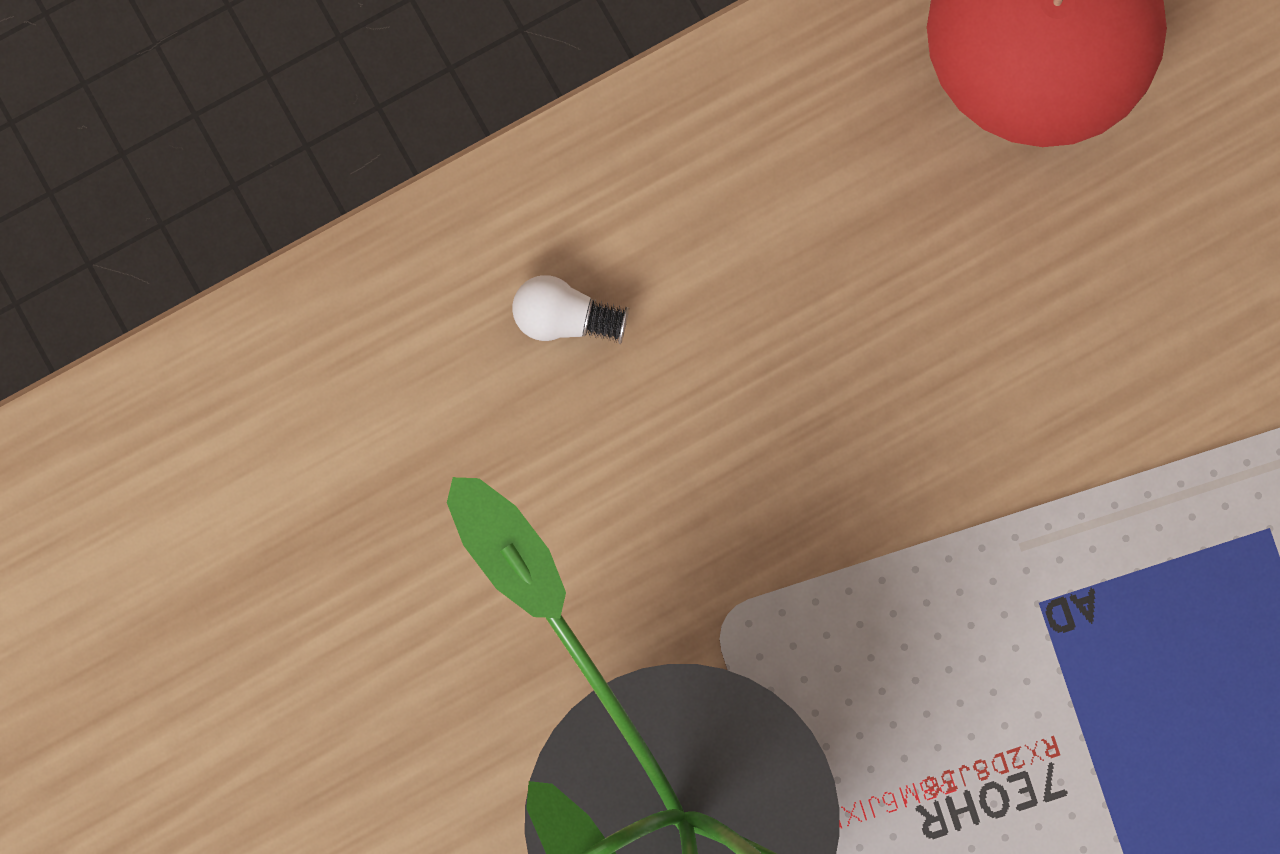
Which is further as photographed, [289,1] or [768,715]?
[289,1]

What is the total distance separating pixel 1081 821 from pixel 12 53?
1016 mm

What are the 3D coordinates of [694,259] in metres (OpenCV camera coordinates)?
(0.017, -0.051, 1.275)

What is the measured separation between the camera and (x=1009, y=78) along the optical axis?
122.4 centimetres

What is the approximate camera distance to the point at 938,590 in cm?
126.0

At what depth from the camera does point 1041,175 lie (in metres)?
1.279

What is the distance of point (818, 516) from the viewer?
126.4 centimetres

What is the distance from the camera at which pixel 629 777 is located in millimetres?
1172

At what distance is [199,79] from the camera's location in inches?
82.97

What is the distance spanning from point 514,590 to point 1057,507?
0.746ft

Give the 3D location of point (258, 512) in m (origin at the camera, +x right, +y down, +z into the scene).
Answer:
(-0.115, 0.026, 1.264)

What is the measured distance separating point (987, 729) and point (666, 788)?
0.149m

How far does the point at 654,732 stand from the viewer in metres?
1.174

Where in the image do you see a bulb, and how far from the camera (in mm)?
(564, 312), 1255 mm

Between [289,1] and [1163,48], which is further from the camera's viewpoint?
[289,1]

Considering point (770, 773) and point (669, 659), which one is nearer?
point (770, 773)

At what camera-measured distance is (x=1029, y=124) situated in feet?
4.049

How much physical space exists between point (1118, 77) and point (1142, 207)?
63 mm
